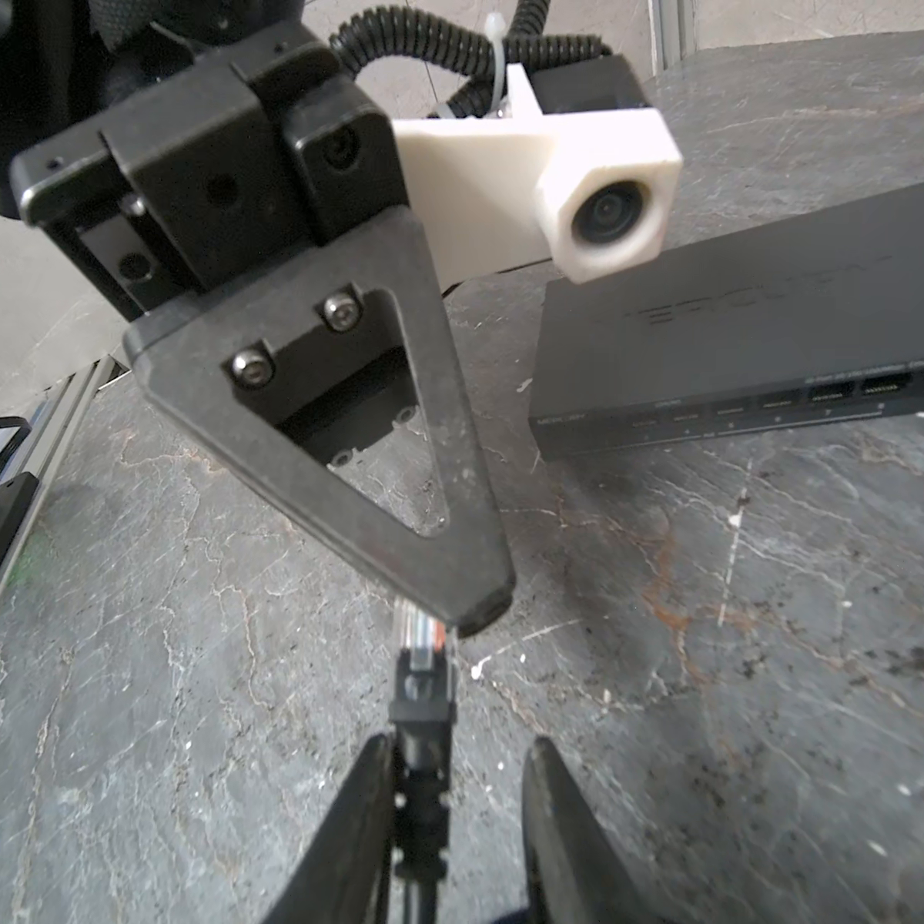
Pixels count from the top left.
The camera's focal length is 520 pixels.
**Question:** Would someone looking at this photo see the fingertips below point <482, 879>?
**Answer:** no

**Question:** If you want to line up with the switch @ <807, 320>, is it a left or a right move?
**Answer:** right

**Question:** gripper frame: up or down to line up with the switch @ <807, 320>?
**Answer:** up

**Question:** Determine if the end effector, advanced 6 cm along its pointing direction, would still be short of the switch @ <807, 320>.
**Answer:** yes

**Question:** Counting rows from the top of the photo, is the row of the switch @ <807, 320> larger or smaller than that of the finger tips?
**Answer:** smaller

